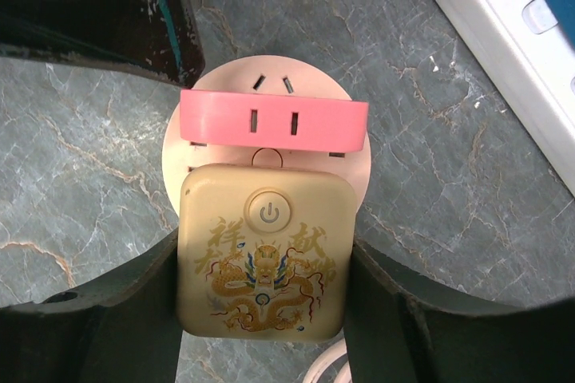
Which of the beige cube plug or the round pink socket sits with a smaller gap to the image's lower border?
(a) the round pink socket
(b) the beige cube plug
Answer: b
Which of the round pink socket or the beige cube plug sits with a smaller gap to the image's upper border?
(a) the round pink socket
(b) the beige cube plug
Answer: a
